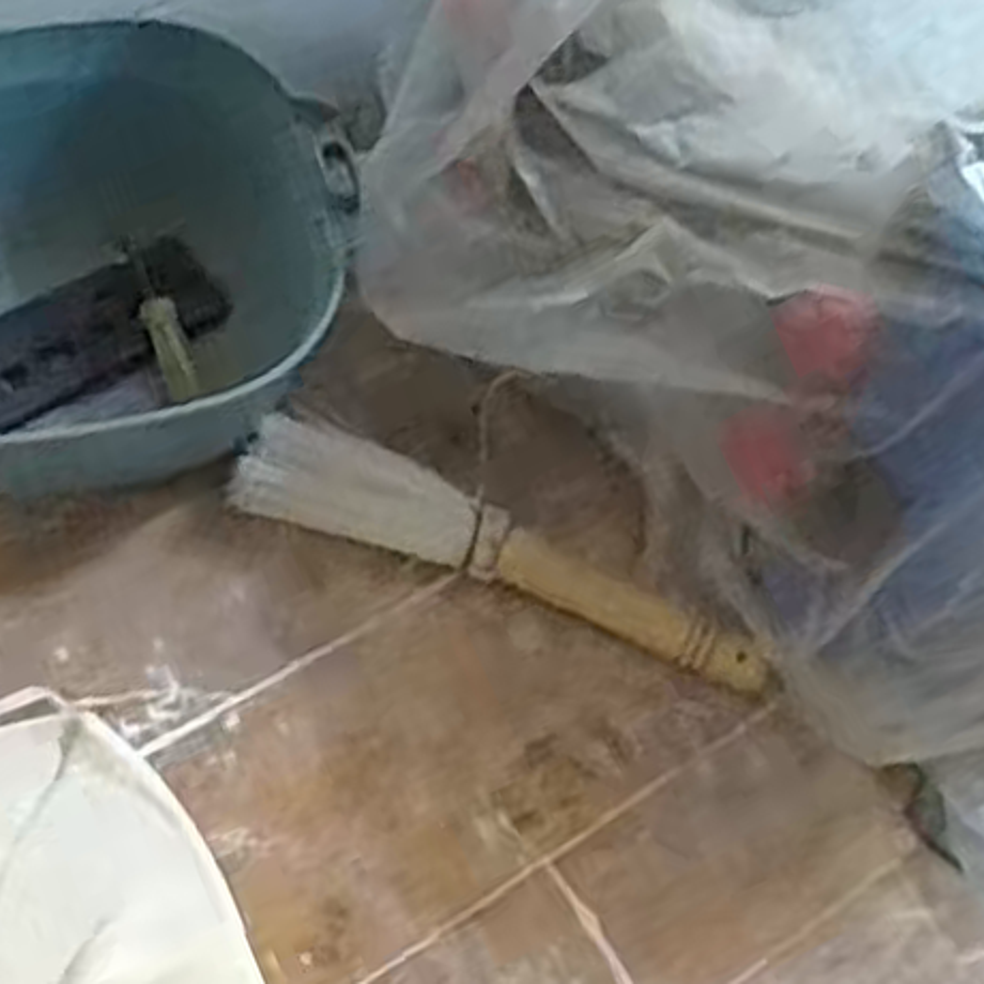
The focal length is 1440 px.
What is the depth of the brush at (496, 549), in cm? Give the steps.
Edge pixels: (235, 463), (760, 656)
Real size parallel to the image plane ≈ 25.4 cm
Size in pixels = √((760 − 235)² + (656 − 463)²) = 559 px
Depth = focal length × real size ÷ size in pixels = 1440 × 25.4 ÷ 559 = 65.4 cm
